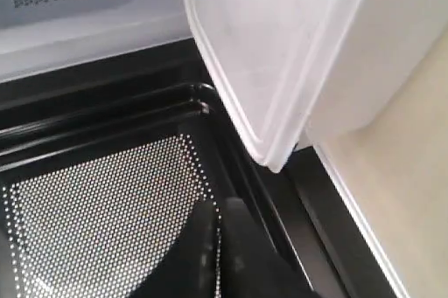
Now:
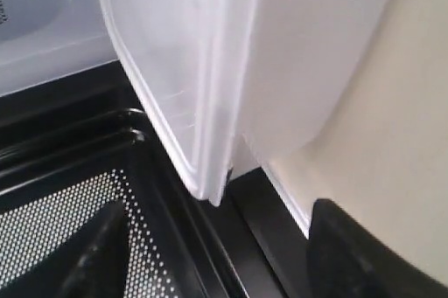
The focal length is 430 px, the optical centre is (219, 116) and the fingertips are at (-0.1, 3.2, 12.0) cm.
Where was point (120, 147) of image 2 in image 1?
[189, 115]
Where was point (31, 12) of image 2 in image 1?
out of view
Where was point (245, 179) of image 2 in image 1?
[301, 154]
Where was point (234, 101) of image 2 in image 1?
[318, 85]
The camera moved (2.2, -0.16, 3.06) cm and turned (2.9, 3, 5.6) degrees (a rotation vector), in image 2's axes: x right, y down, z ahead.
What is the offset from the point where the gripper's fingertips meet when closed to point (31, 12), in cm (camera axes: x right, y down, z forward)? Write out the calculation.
Same point in image 1: out of view, so can't triangulate
Depth ≈ 30.5 cm
Right of the camera ≈ -13.2 cm
Down from the camera ≈ -7.3 cm
Offset = (right, down, depth) - fingertips = (-13.2, -7.3, 30.5) - (-0.1, 3.2, 12.0) = (-13.1, -10.5, 18.5) cm
Would the fingertips close on that exact spot? no
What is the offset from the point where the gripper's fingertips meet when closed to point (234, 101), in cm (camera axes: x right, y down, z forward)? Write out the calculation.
Same point in image 1: (318, 85)
Lens distortion: small
Without the rotation = (318, 85) rotated by (-2.9, -3, -5.6) degrees = (292, 99)
Disparity in x = 292 - 234 = 58 px
Pixels from centre = 292 - 219 = 73 px
Depth = (focal length × move right - pixels from centre × move ahead) / disparity = (430 × 2.2 - 73 × 3.06) / 58 = (946 - 223.38) / 58 = 722.62 / 58 = 12.5 cm
Right of the camera = (x - centre x) × depth / focal length = (234 - 219) × 12.5 / 430 = 0.4 cm
Down from the camera = (y - centre y) × depth / focal length = (101 - 116) × 12.5 / 430 = -0.4 cm
Offset = (right, down, depth) - fingertips = (0.4, -0.4, 12.5) - (-0.1, 3.2, 12.0) = (0.5, -3.6, 0.5) cm
Would the fingertips close on that exact spot? no
